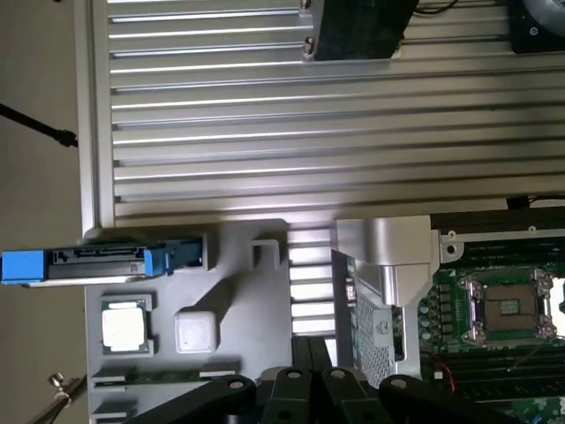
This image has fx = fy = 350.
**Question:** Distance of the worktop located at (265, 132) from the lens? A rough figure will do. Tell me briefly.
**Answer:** The worktop located at (265, 132) sits about 382 mm away.

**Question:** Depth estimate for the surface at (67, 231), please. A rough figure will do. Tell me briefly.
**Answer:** Around 1233 mm.

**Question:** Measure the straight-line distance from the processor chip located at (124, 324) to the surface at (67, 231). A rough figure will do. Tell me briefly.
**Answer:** Roughly 1068 mm in a straight line.

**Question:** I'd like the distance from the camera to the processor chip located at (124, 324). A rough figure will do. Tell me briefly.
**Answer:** About 355 mm from the camera.

